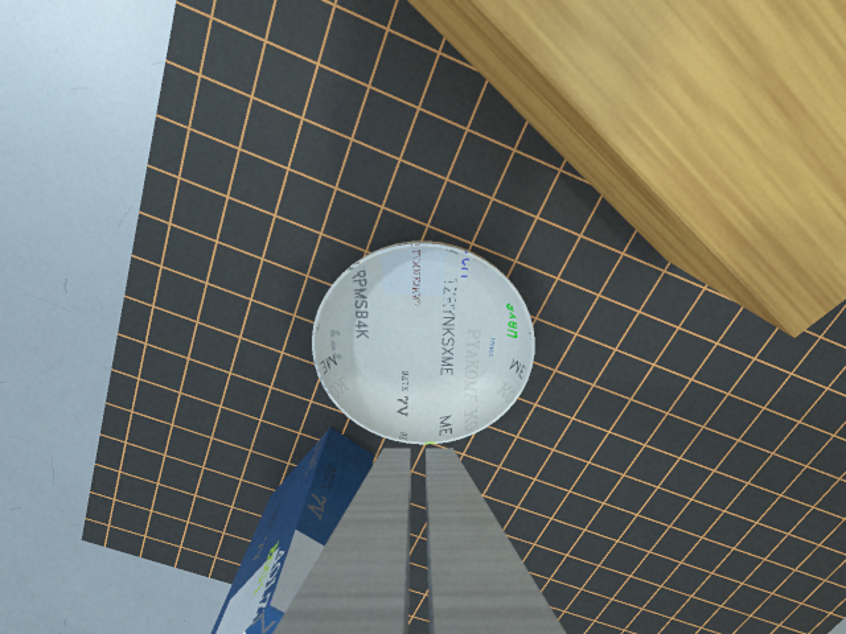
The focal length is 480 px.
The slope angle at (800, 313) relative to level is 0°.
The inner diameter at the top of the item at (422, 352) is 9cm.
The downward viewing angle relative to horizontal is 68°.
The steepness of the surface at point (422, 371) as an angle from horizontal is 0°.
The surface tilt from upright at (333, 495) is 0°.
